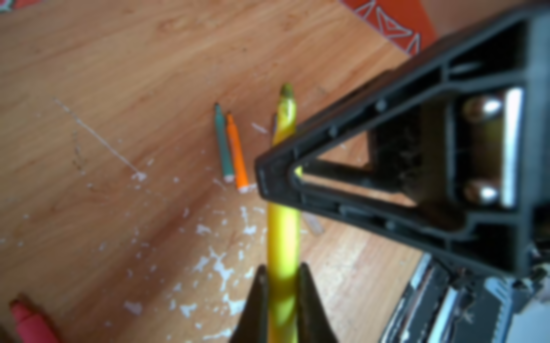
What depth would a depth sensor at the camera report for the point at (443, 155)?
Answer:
The estimated depth of the point at (443, 155) from the camera is 5.9cm.
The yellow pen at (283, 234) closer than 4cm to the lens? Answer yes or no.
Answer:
No.
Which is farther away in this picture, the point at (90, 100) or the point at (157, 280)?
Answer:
Seen from the camera, of the point at (90, 100) and the point at (157, 280) the further one is the point at (90, 100).
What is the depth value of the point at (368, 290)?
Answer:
The depth of the point at (368, 290) is 24.9cm.
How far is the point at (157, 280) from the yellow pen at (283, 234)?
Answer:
Measured point to point, the point at (157, 280) and the yellow pen at (283, 234) are 21.9cm apart.
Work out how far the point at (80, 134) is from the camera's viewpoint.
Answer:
The distance from the camera to the point at (80, 134) is 26.2cm.
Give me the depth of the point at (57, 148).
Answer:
From where the picture was taken, the point at (57, 148) is about 25.1cm away.
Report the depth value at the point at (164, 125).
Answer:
The point at (164, 125) lies at roughly 28.5cm from the camera.
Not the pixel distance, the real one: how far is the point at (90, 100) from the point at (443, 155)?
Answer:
Straight-line distance, the point at (90, 100) to the point at (443, 155): 40.4cm.
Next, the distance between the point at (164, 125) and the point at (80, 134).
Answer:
In the real scene, the point at (164, 125) and the point at (80, 134) are separated by 10.5cm, point to point.
